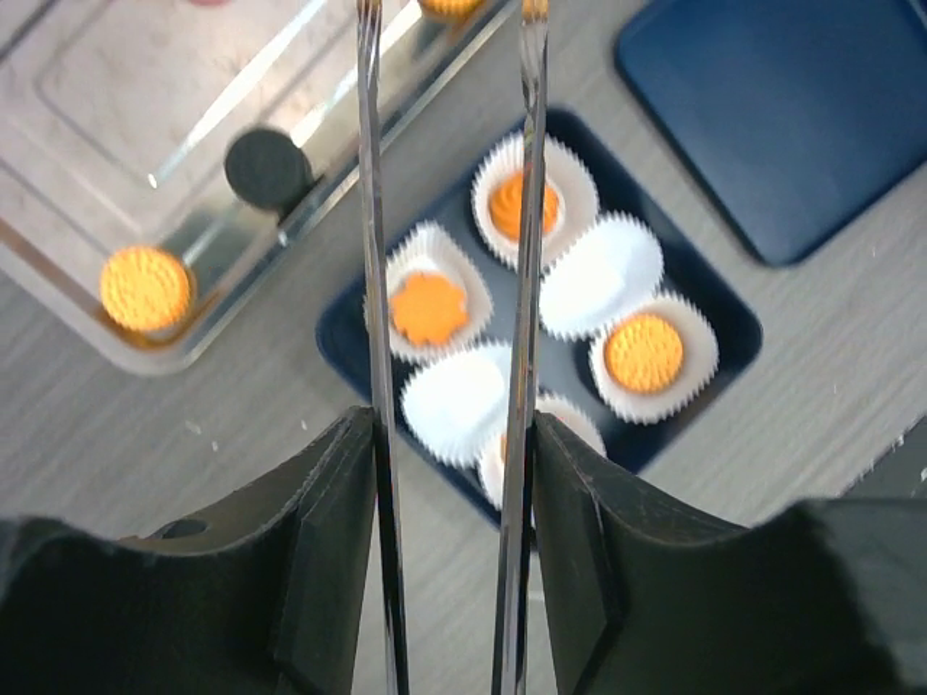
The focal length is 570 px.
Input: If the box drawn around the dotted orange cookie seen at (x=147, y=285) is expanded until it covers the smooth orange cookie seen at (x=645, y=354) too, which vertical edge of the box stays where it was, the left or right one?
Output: left
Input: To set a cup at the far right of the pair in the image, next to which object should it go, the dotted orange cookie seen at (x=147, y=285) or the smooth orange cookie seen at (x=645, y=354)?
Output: the smooth orange cookie
